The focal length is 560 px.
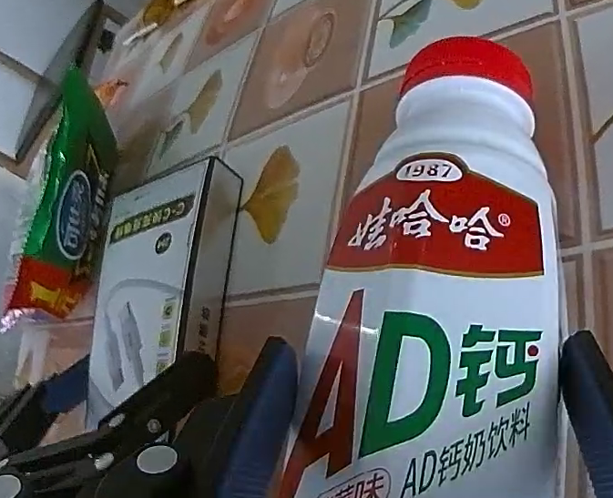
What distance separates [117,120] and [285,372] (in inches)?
17.37

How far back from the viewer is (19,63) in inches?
57.46

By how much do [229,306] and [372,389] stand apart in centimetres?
15.8

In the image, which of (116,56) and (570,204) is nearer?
(570,204)

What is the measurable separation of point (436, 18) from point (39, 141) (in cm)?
126.9

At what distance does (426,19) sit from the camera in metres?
0.232

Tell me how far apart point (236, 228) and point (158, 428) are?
0.111 meters

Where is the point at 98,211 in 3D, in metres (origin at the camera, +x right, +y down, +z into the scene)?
(-0.153, -0.024, 0.389)

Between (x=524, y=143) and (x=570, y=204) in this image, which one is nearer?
(x=524, y=143)

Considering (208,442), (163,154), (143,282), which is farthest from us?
(163,154)

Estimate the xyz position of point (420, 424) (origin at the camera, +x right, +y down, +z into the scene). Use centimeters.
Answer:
(1.9, 3.1, 9.2)

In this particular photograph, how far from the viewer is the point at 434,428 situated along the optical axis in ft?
0.300

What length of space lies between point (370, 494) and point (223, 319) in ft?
0.547

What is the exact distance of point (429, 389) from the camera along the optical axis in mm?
94

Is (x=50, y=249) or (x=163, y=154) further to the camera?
(x=163, y=154)

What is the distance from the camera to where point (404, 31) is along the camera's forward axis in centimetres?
23.9

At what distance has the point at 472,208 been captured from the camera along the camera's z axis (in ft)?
0.362

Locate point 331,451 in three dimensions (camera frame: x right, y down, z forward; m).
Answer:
(0.003, 0.037, 0.097)

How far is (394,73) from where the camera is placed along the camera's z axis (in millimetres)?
232

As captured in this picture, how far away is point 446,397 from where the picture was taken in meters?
0.093

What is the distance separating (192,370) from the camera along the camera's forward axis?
206mm

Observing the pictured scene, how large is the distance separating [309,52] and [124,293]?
15.7 centimetres

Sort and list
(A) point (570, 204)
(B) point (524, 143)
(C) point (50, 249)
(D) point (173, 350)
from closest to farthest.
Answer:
(B) point (524, 143)
(A) point (570, 204)
(D) point (173, 350)
(C) point (50, 249)
